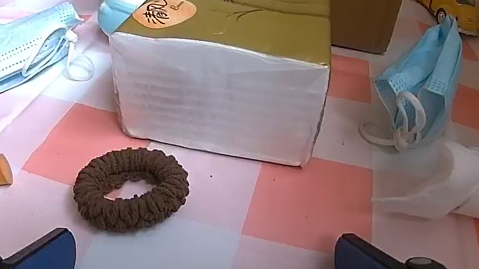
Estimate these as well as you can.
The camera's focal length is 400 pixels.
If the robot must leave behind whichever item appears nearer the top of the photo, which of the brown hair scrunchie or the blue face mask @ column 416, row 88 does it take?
the brown hair scrunchie
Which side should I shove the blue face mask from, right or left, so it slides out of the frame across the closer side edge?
left
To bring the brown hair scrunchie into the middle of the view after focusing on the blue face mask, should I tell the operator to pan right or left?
left
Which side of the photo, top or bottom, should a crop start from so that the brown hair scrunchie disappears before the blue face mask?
bottom
